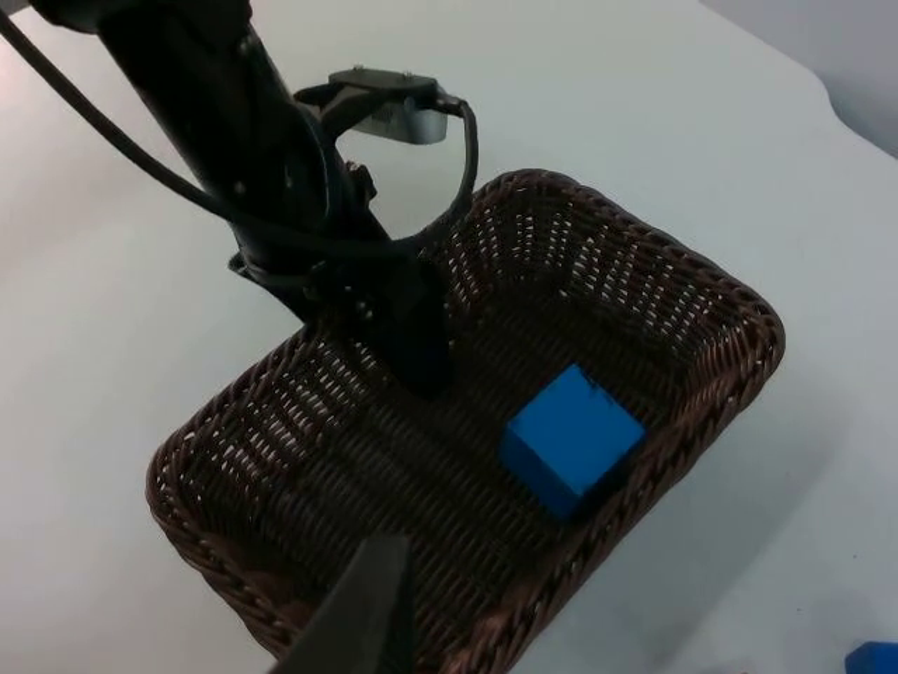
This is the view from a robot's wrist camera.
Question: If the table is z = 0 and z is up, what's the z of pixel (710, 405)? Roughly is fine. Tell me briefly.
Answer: Relative to the table, the height of pixel (710, 405) is 7 cm.

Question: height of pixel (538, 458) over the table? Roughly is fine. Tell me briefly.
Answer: Pixel (538, 458) is 6 cm above the table.

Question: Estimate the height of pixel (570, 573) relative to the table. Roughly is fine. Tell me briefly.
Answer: Pixel (570, 573) is 7 cm above the table.

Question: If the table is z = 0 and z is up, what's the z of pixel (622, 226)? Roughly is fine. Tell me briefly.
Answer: Relative to the table, the height of pixel (622, 226) is 7 cm.

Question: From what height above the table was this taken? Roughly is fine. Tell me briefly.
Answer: The lens's height over the table is 44 cm.

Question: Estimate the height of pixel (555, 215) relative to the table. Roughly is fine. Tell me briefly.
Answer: Pixel (555, 215) is 5 cm above the table.

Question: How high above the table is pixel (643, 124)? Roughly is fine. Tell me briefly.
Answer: Relative to the table, the height of pixel (643, 124) is 0 cm.

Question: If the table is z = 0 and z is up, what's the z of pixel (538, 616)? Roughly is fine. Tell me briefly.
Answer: Relative to the table, the height of pixel (538, 616) is 7 cm.

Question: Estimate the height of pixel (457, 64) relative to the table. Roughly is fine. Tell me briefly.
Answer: Relative to the table, the height of pixel (457, 64) is 0 cm.

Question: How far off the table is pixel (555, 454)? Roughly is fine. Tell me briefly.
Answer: Pixel (555, 454) is 6 cm above the table.

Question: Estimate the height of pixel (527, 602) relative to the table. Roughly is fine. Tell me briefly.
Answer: Measured up from the table, pixel (527, 602) is at 7 cm.

